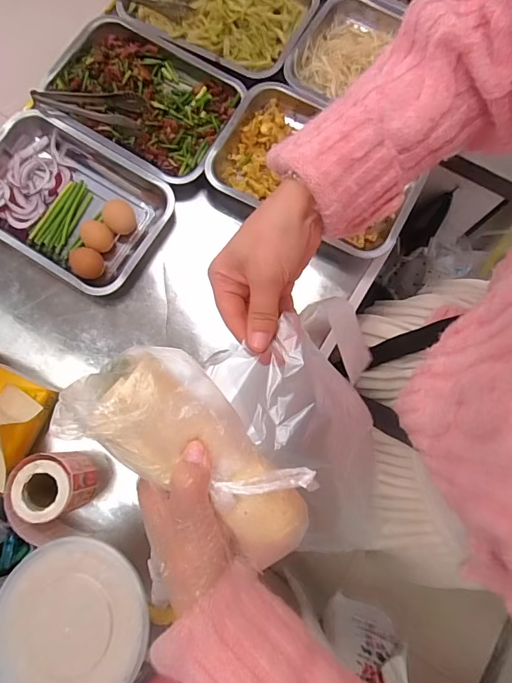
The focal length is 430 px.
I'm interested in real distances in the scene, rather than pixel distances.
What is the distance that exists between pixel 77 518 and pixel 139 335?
0.864ft

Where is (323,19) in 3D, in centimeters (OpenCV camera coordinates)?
(11.0, -54.0, 74.0)

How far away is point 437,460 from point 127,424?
0.873 feet

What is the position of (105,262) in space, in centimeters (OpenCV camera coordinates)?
(-23.5, -12.4, 65.4)

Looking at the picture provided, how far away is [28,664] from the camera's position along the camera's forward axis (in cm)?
37.8

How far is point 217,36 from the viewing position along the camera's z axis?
0.70 meters

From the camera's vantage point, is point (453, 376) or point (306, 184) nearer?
point (306, 184)

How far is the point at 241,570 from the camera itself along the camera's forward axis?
30.3cm

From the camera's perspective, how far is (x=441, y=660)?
3.787 ft

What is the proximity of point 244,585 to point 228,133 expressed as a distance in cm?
61.4

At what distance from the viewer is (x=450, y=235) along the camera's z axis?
2.982 feet

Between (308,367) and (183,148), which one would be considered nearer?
(308,367)

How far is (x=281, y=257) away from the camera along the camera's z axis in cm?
31.6

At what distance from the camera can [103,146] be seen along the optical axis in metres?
0.65

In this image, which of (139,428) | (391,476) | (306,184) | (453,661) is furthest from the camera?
(453,661)

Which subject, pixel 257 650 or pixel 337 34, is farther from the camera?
pixel 337 34

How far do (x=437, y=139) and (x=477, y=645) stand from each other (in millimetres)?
1328

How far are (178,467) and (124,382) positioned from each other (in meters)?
0.06

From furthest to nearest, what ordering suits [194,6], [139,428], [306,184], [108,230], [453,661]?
[453,661]
[194,6]
[108,230]
[306,184]
[139,428]

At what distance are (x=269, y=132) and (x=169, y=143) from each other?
158 mm

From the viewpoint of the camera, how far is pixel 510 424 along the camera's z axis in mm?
264

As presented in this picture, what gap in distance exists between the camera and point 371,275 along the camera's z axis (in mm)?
660

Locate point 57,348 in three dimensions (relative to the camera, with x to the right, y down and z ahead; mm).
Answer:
(-296, 10, 619)
